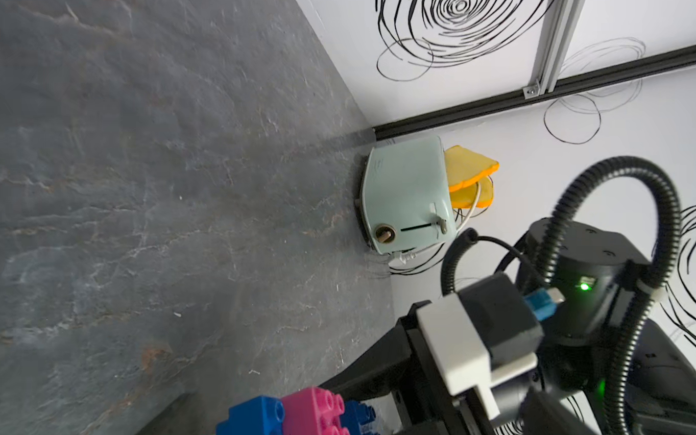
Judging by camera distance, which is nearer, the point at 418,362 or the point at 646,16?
the point at 418,362

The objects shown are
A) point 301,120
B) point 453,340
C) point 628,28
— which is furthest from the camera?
point 628,28

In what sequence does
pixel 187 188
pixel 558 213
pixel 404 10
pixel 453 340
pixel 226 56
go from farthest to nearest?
pixel 404 10
pixel 226 56
pixel 187 188
pixel 558 213
pixel 453 340

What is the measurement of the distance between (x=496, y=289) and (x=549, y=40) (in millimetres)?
699

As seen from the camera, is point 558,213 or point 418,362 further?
point 418,362

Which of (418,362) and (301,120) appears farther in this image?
(301,120)

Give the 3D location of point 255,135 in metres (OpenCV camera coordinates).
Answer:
(-0.089, -0.075, 0.338)

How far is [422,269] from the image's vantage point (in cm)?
82.7

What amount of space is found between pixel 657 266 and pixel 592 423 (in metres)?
0.213

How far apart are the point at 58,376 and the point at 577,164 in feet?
2.939

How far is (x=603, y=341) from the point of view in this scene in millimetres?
219

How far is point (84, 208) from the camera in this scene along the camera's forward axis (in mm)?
178

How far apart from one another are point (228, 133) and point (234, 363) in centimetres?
17.4

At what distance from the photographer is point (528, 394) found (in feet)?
0.306

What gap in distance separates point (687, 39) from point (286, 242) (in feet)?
2.945

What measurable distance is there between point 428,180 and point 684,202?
0.552m

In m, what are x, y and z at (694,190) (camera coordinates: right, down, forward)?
(0.703, -0.052, 0.663)

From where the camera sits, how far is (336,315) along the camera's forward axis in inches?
17.94

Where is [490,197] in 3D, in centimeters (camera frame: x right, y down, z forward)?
(27.4, -3.5, 64.4)

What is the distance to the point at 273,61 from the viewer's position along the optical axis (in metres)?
0.398

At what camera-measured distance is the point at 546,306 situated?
170mm

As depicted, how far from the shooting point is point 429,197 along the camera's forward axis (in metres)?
0.568

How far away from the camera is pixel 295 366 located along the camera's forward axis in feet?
1.127
